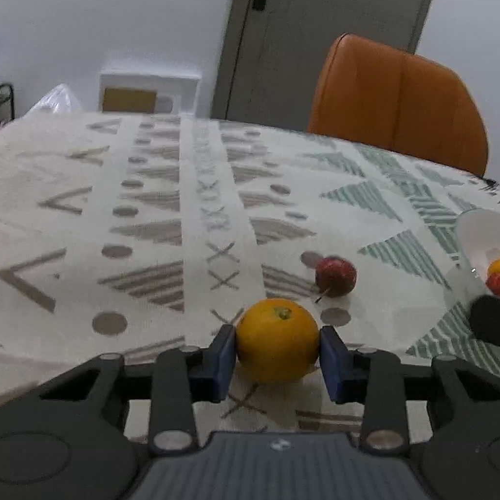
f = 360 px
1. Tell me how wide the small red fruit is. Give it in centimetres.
around 2.5 cm
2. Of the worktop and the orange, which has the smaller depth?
the orange
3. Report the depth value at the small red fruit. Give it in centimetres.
around 21.2 cm
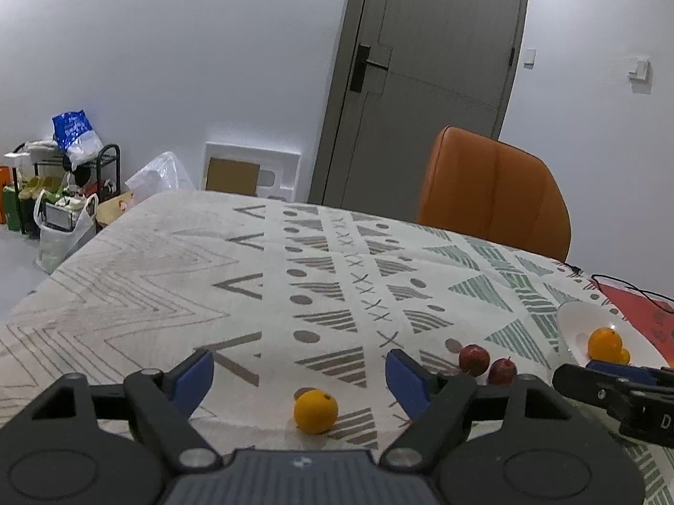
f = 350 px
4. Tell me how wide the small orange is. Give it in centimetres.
around 2.5 cm
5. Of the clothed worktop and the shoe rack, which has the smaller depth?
the clothed worktop
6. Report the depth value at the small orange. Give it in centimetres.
around 18.2 cm
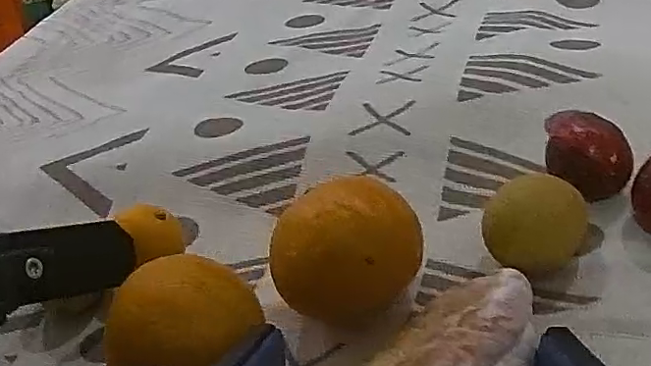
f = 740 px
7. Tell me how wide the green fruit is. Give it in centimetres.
around 2.8 cm
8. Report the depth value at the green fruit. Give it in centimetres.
around 18.4 cm
